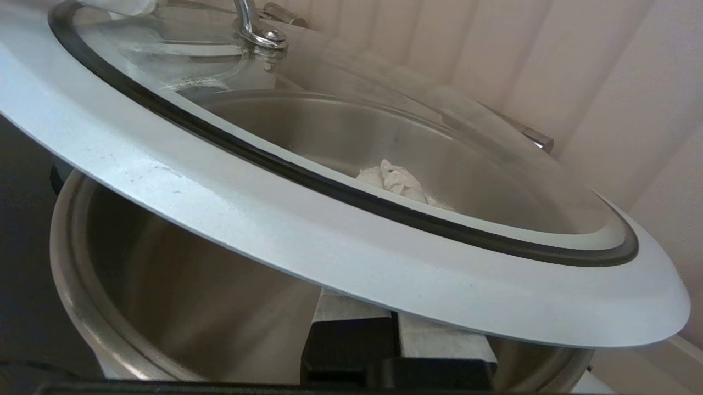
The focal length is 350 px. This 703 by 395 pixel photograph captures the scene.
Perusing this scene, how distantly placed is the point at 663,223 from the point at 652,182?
0.037 meters

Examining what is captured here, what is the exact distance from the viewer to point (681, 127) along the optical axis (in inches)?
10.92

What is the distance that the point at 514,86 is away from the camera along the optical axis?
359 millimetres

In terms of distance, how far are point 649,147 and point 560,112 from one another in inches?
3.01

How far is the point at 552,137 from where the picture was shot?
13.56 inches

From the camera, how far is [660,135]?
0.940 feet

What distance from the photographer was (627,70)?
0.292 meters

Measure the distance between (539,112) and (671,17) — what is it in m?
0.113

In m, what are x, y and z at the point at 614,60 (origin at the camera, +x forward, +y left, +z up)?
(0.296, -0.222, 0.118)

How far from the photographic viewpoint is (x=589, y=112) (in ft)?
1.042

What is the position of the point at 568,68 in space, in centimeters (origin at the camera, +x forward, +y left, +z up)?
(32.1, -19.7, 12.0)

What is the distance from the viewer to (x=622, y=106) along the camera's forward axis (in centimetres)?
29.9

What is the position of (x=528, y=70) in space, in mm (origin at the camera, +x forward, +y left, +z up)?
(347, -172, 127)

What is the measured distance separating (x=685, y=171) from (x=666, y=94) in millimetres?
64

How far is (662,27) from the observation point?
0.272 m

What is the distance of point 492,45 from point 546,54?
5.6 centimetres

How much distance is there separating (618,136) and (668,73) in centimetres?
5.6

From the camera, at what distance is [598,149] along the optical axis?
31.9 centimetres
